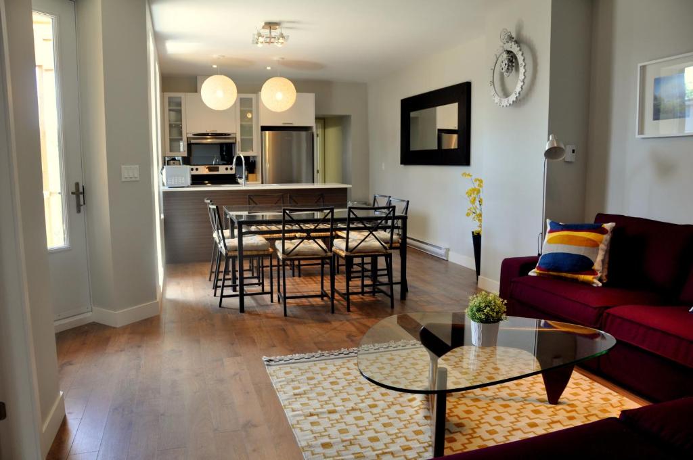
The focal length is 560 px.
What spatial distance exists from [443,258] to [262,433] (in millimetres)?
4781

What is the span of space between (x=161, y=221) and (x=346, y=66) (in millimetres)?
3485

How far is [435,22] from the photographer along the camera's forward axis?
5469 millimetres

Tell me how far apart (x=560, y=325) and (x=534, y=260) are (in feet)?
3.84

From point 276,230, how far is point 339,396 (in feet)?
7.01

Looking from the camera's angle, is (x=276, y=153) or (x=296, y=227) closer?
(x=296, y=227)

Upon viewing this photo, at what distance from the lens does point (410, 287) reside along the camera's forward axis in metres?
5.40

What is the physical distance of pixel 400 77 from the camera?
26.8 feet

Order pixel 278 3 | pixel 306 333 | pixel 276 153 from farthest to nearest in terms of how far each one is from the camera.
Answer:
pixel 276 153 > pixel 278 3 > pixel 306 333

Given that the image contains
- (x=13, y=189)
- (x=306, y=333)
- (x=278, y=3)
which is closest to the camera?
(x=13, y=189)

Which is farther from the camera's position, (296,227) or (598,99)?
(296,227)

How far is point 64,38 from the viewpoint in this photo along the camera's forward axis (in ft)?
13.1

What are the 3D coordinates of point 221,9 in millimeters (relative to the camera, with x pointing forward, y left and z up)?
(4965, 1102, 1944)

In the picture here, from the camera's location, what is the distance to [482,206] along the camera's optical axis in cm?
565

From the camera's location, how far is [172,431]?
253 centimetres

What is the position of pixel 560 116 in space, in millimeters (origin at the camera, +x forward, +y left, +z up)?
(4348, -1650, 881)

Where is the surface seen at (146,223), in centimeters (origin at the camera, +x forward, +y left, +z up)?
(435, 155, 5)

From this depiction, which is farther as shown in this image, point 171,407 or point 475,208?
point 475,208

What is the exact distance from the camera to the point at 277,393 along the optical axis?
295cm

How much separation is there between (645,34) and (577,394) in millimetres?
2539

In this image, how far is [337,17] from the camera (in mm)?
5219

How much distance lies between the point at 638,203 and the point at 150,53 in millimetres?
4238

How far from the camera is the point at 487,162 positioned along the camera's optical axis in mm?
5215
